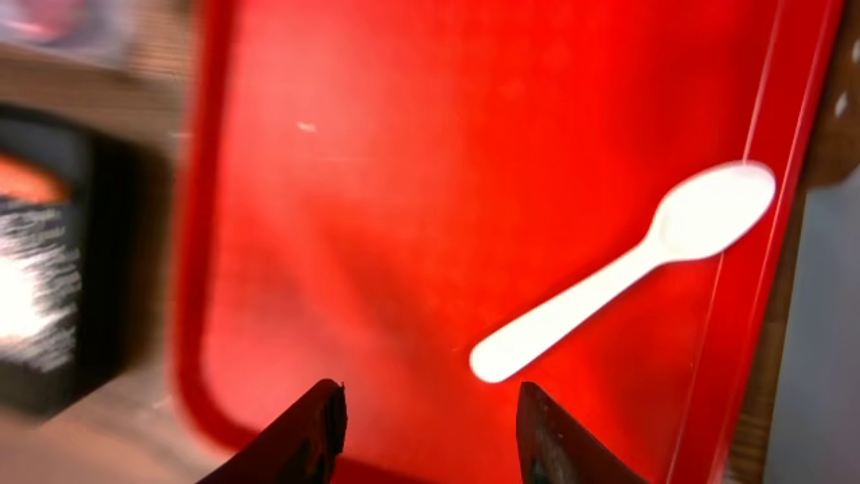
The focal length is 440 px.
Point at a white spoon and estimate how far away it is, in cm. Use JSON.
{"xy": [632, 274], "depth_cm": 20.5}
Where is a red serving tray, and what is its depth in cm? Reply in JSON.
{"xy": [336, 202], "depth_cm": 24.6}
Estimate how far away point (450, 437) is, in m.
0.24
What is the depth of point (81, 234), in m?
0.24
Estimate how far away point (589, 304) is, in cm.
21.0
